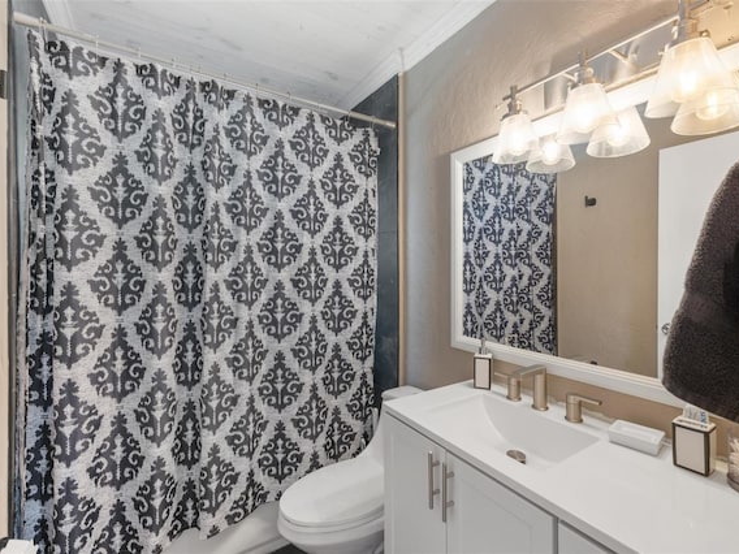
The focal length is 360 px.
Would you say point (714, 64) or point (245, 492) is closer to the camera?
point (714, 64)

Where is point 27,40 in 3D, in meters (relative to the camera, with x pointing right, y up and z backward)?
(-1.11, 0.77, -1.22)

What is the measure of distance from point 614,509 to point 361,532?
0.96 meters

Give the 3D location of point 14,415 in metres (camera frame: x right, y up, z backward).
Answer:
(-1.11, -0.44, -1.18)

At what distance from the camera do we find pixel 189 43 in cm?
186

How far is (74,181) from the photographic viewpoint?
1271 mm

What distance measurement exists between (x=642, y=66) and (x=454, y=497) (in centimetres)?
130

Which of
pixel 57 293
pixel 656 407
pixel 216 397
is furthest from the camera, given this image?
pixel 216 397

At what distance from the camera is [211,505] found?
150 cm

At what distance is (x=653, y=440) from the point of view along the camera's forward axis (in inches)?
34.7

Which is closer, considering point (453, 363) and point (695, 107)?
point (695, 107)

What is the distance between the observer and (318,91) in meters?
2.29

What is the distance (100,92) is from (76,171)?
0.30 meters

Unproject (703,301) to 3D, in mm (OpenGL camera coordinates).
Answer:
(497, -36, -527)

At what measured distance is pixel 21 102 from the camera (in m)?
1.25

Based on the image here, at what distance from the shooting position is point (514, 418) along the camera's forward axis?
1.21 metres

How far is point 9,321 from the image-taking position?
1134mm

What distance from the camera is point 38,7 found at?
146 cm

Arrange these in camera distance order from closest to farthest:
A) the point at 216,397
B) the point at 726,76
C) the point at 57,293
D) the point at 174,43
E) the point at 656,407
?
the point at 726,76, the point at 656,407, the point at 57,293, the point at 216,397, the point at 174,43

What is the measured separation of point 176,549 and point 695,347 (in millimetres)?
1982

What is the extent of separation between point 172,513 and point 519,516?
137 cm

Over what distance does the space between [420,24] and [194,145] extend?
115cm

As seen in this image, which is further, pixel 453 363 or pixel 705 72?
pixel 453 363
